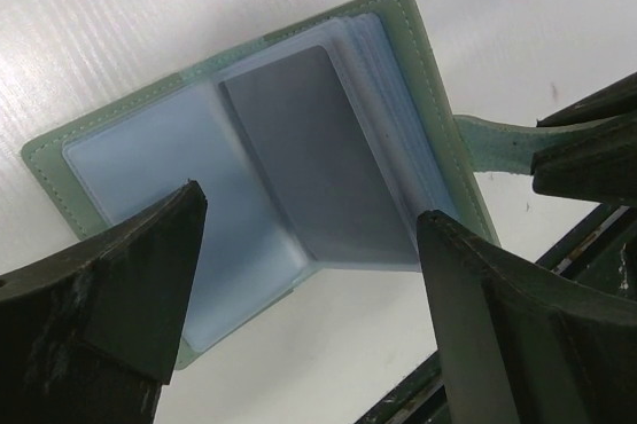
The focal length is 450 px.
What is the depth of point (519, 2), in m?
0.233
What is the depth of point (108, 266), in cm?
9.2
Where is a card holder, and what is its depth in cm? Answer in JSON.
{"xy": [282, 142], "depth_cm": 16.7}
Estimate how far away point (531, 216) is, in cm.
26.0
